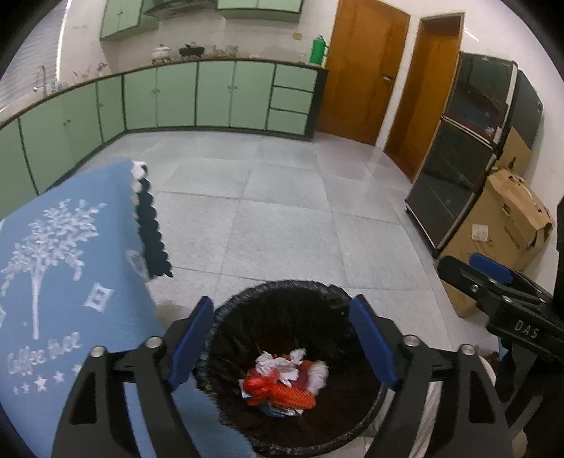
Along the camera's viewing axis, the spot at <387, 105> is 2.029 m out.
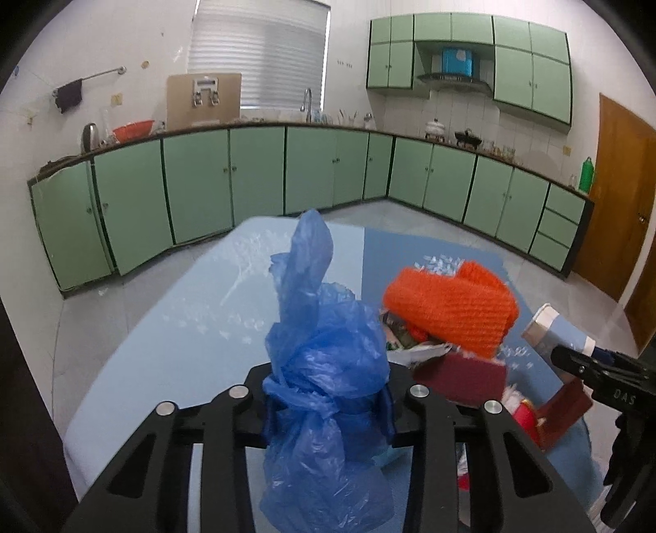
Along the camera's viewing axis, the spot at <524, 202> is 1.578 m out.
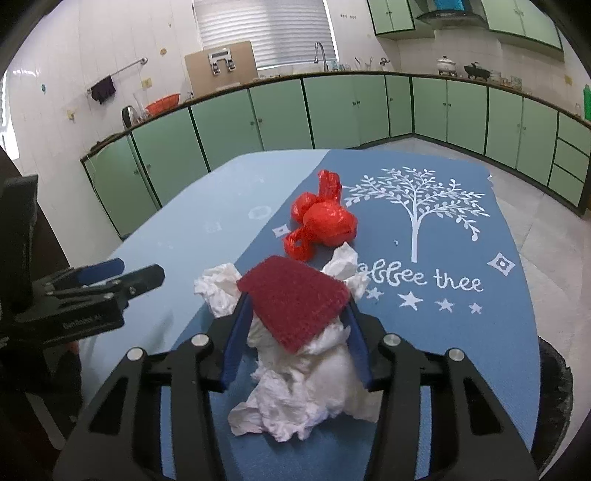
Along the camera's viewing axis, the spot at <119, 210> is 1.264 m out.
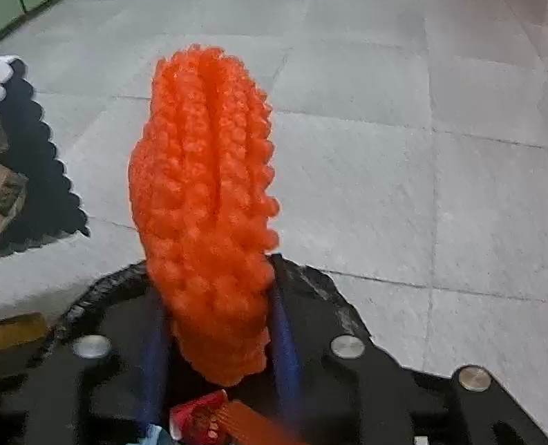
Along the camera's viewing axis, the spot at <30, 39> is 1.724 m out.
